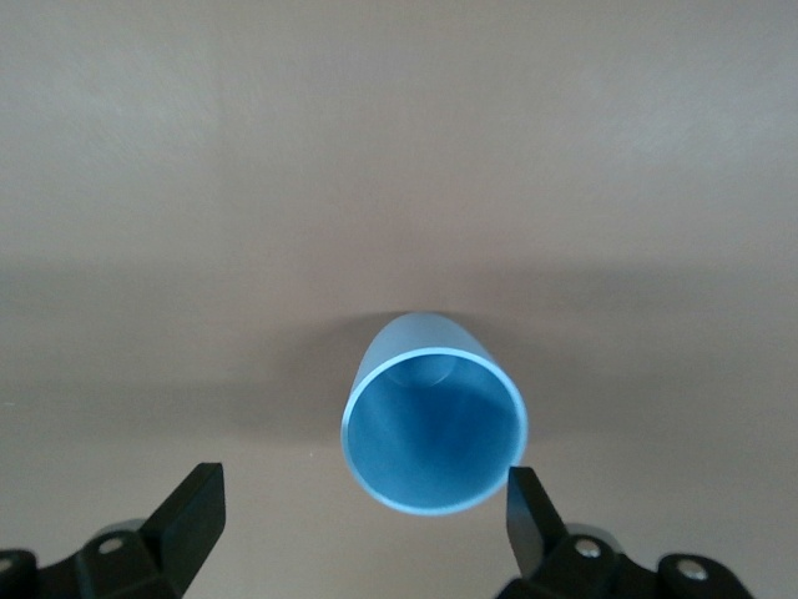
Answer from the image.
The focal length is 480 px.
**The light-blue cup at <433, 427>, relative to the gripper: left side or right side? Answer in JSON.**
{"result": "right"}

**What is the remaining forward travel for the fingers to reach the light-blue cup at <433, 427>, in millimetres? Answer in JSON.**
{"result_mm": 106}

